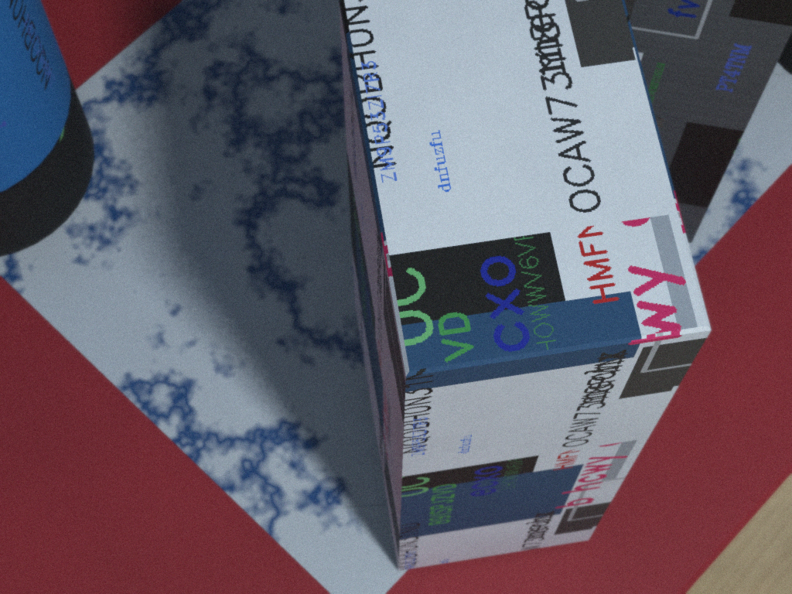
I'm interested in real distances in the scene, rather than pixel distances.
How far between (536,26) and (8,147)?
0.198 metres

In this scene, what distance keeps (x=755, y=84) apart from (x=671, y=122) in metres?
0.033

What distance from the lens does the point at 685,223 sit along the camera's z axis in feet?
1.589

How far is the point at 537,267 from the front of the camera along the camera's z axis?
0.948 feet

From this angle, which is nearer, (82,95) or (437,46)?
(437,46)

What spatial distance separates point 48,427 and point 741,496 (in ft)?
0.747

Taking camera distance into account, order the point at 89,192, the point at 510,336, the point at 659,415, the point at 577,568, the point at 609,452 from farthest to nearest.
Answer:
the point at 89,192
the point at 577,568
the point at 609,452
the point at 659,415
the point at 510,336

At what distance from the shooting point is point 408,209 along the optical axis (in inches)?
11.56

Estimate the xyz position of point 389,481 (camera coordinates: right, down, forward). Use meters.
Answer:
(-0.002, 0.054, 0.423)

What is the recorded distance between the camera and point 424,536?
1.358 ft

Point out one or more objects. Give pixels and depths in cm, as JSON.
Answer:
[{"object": "box", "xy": [510, 265], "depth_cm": 28.9}]

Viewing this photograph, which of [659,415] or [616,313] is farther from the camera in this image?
[659,415]

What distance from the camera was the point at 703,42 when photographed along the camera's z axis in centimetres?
38.6

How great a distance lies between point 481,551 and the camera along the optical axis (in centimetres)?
44.6

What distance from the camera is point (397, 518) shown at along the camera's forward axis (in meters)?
0.404

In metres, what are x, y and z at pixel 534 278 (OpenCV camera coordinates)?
(0.028, -0.004, 0.288)

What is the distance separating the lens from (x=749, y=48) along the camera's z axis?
1.262 ft

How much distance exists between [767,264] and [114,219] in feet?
0.746
